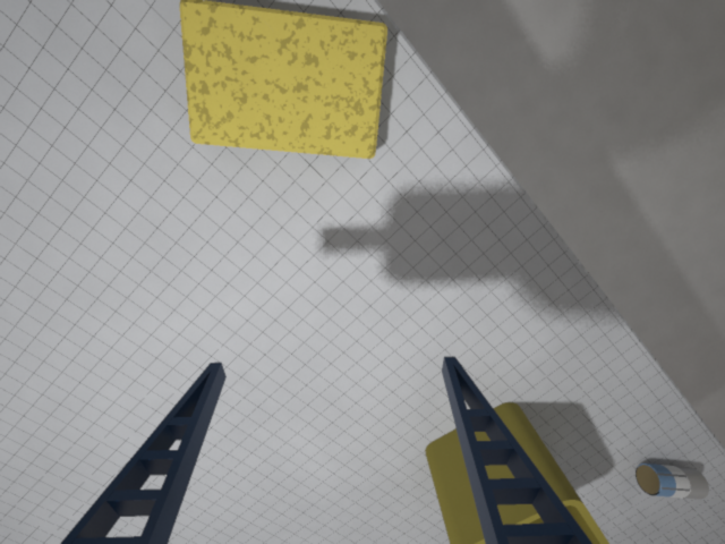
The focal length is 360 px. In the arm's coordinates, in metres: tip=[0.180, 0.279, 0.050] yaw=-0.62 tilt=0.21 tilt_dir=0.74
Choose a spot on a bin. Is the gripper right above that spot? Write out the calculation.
Bin: at (460, 492)
Where the gripper would land: (334, 263)
Offset right in the picture ≈ 0.086 m
Offset up in the picture ≈ -0.163 m
Picture right, in the arm's axes = (cos(yaw), sin(yaw)) = (cos(-0.62), sin(-0.62)) = (0.814, -0.581)
Picture up, in the arm's axes = (-sin(yaw), cos(yaw)) = (0.581, 0.814)
Move = offset right · picture right + offset up · picture up = 0.086 · (0.814, -0.581) + (-0.163) · (0.581, 0.814) = (-0.025, -0.183) m
Target = tip + move = (0.180, 0.279) + (-0.025, -0.183) = (0.155, 0.096) m
Distance to move = √((-0.025)² + (-0.183)²) = 0.185 m
Lined up (within 0.02 m)? 0.185 ≥ 0.02, so no
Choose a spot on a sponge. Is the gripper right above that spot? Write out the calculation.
Sponge: at (282, 79)
Where the gripper would land: (334, 263)
Offset right in the picture ≈ -0.021 m
Offset up in the picture ≈ 0.109 m
Picture right, in the arm's axes = (cos(yaw), sin(yaw)) = (cos(-0.62), sin(-0.62)) = (0.814, -0.581)
Picture up, in the arm's axes = (-sin(yaw), cos(yaw)) = (0.581, 0.814)
Move = offset right · picture right + offset up · picture up = -0.021 · (0.814, -0.581) + 0.109 · (0.581, 0.814) = (0.046, 0.101) m
Target = tip + move = (0.180, 0.279) + (0.046, 0.101) = (0.226, 0.380) m
Distance to move = √(0.046² + 0.101²) = 0.111 m
Lined up (within 0.02 m)? 0.111 ≥ 0.02, so no
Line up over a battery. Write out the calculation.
Battery: at (672, 481)
Where the gripper would land: (334, 263)
Offset right in the picture ≈ 0.294 m
Offset up in the picture ≈ -0.210 m
Picture right, in the arm's axes = (cos(yaw), sin(yaw)) = (cos(-0.62), sin(-0.62)) = (0.814, -0.581)
Picture up, in the arm's axes = (-sin(yaw), cos(yaw)) = (0.581, 0.814)
Move = offset right · picture right + offset up · picture up = 0.294 · (0.814, -0.581) + (-0.210) · (0.581, 0.814) = (0.117, -0.342) m
Target = tip + move = (0.180, 0.279) + (0.117, -0.342) = (0.297, -0.063) m
Distance to move = √(0.117² + (-0.342)²) = 0.361 m
Lined up already (within 0.02 m)? 0.361 ≥ 0.02, so no
